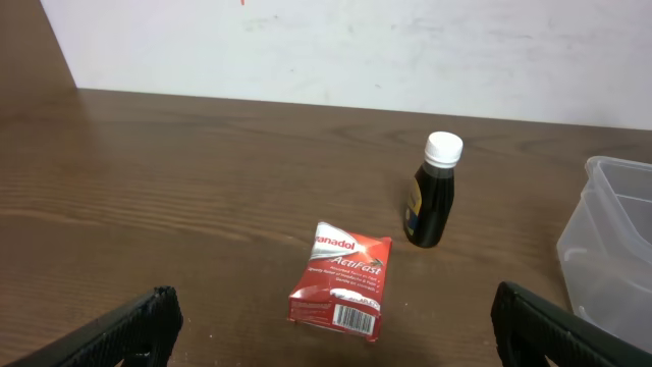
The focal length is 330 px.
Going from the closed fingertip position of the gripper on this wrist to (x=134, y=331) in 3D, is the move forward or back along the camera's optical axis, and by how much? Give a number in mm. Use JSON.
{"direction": "back", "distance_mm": 20}

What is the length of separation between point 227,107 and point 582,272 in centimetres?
53.9

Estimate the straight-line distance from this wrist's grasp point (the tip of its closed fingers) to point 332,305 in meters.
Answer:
0.159

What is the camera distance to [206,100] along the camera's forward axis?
60.4 cm

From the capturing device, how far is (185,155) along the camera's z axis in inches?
17.84

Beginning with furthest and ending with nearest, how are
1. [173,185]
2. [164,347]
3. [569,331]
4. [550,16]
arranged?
[550,16]
[173,185]
[164,347]
[569,331]

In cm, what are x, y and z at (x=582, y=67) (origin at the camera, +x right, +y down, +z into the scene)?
(39.7, -18.2, 51.1)

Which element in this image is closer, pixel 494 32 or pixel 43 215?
pixel 43 215

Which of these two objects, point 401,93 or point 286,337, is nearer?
point 286,337

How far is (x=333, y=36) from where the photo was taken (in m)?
0.516

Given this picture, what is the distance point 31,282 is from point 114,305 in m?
0.083

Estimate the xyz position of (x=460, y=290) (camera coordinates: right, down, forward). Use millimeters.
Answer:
(118, 93, 292)

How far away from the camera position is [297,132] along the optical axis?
517mm

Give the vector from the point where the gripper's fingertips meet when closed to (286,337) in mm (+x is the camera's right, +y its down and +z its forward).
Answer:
(-31, 83, 156)

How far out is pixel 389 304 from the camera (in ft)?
0.912

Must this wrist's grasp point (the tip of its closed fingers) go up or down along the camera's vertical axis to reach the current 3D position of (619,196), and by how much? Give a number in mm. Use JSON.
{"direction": "up", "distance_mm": 23}

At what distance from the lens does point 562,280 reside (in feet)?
0.991

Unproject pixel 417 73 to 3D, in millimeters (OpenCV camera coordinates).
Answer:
(145, -181, 540)

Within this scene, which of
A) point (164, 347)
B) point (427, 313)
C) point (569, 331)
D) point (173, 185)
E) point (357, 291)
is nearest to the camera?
point (569, 331)

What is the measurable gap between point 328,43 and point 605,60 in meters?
0.427

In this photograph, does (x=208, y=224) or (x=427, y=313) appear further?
(x=208, y=224)

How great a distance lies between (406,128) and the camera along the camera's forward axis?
21.08 inches

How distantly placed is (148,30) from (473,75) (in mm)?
538

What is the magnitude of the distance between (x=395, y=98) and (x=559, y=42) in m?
0.254

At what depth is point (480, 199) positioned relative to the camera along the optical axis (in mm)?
397

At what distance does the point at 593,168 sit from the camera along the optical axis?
0.274 metres
